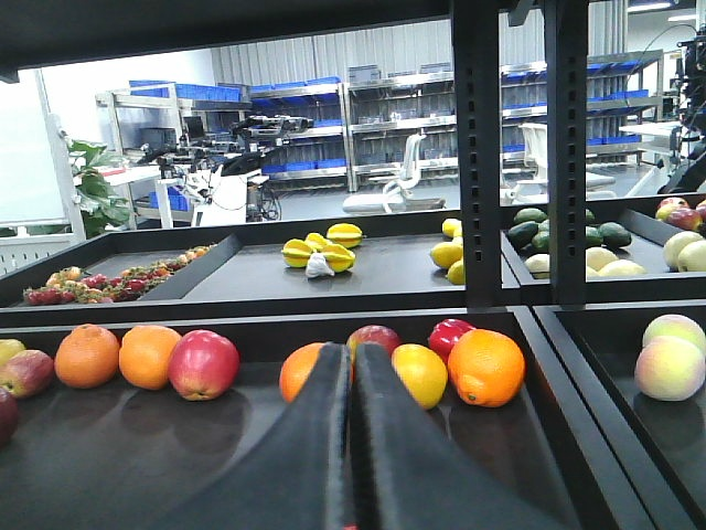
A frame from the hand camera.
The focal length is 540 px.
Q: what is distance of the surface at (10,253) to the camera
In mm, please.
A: 1615 millimetres
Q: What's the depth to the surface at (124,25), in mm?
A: 945 millimetres
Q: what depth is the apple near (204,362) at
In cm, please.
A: 73.1 centimetres
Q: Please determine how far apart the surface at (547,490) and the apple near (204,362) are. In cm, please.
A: 44.0 centimetres
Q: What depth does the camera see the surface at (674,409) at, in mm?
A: 640 millimetres
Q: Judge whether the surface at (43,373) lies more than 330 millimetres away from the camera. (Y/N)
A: Y
